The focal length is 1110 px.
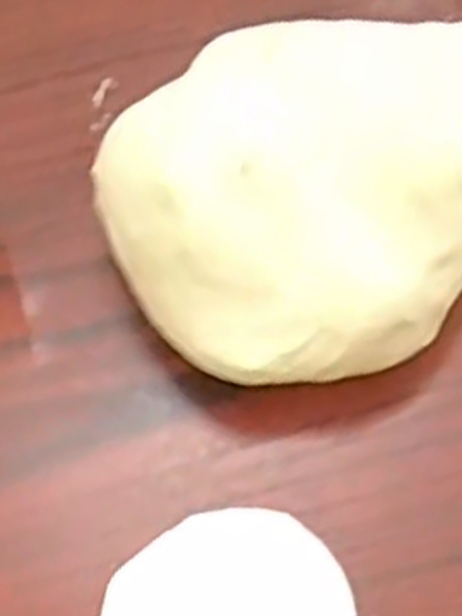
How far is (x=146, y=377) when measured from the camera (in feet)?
1.224

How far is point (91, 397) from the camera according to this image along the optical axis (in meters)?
0.369

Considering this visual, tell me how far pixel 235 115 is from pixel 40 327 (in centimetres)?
9.8

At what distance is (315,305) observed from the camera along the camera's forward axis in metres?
0.332

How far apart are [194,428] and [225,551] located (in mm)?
44

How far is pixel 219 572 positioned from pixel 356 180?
126mm

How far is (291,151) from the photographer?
338mm

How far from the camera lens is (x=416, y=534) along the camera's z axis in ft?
1.131

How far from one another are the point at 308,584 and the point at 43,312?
0.423ft

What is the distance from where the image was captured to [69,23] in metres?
0.438

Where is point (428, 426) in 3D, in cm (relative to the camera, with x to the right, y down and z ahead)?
(6.4, 3.9, 36.0)

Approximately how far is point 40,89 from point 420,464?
20.0 cm

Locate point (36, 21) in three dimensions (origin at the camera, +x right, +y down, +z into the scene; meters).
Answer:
(-0.073, -0.107, 0.437)

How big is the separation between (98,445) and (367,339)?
0.094 m

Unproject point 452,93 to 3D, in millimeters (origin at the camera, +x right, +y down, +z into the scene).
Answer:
(69, -67, 359)

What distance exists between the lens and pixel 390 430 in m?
0.360

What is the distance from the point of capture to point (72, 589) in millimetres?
341

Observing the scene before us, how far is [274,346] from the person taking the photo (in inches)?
13.34
